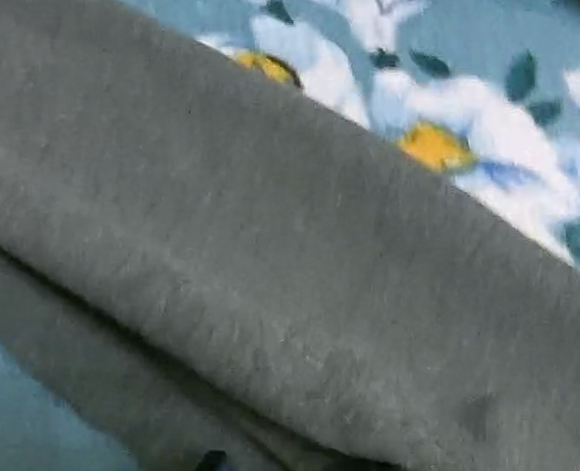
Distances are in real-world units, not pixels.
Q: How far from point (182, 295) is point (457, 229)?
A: Roughly 70 millimeters in a straight line.
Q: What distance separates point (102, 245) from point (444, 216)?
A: Around 86 millimeters, point to point.
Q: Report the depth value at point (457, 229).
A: It's 156 millimeters away.
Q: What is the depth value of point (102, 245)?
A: Its depth is about 156 millimeters.
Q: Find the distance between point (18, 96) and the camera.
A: 176 millimeters or so.
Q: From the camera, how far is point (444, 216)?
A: It's roughly 157 millimeters from the lens.
